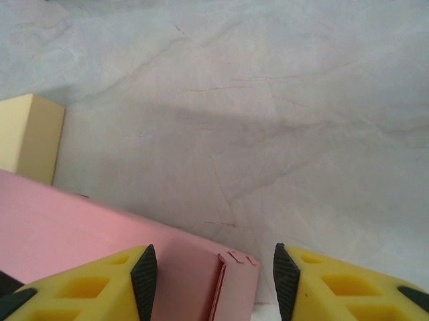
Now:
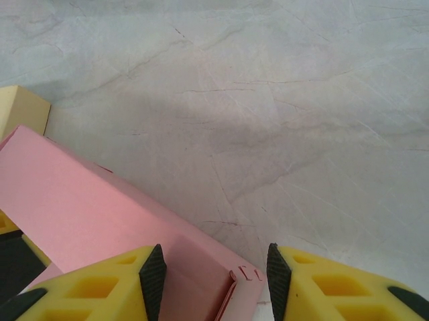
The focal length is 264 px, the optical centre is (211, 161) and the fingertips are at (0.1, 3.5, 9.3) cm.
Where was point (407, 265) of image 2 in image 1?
[408, 270]
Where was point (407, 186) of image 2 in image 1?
[410, 188]
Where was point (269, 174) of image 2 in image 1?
[266, 175]
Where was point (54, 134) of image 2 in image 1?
[69, 138]
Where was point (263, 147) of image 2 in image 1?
[261, 147]
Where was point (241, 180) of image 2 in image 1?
[240, 181]
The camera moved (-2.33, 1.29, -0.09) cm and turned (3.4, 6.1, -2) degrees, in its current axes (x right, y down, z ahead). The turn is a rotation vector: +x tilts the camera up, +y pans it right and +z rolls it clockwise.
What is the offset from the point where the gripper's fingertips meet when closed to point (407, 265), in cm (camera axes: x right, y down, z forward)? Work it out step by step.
Match in image 1: (408, 270)
Lens distortion: small
Without the rotation = (408, 270) rotated by (-3.4, -6.1, 2) degrees = (368, 287)
Shift in x = 368 - 407 = -39 px
Pixels from centre = 368 - 211 = 157 px
Depth = (focal length * move right - pixels from centre * move ahead) / shift = (264 * (-2.33) - 157 * (-0.09)) / (-39) = (-615.12 - (-14.13)) / (-39) = -600.99 / (-39) = 15.4 cm
Right of the camera ~ 11.6 cm
Down from the camera ~ 6.1 cm
Offset = (right, down, depth) - fingertips = (11.6, 6.1, 15.4) - (0.1, 3.5, 9.3) = (11.5, 2.6, 6.1) cm
If I closed now, would that point be between the fingertips? no
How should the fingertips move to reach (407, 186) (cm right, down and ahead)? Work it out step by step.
Match in image 1: (410, 188)
Lens distortion: small
Without the rotation = (410, 188) rotated by (-3.4, -6.1, 2) degrees = (369, 208)
Shift in x = 369 - 407 = -38 px
Pixels from centre = 369 - 211 = 158 px
Depth = (focal length * move right - pixels from centre * move ahead) / shift = (264 * (-2.33) - 158 * (-0.09)) / (-38) = (-615.12 - (-14.22)) / (-38) = -600.9 / (-38) = 15.8 cm
Right of the camera ~ 11.9 cm
Down from the camera ~ 1.5 cm
Offset = (right, down, depth) - fingertips = (11.9, 1.5, 15.8) - (0.1, 3.5, 9.3) = (11.8, -2.0, 6.5) cm
If I closed now, would that point be between the fingertips? no
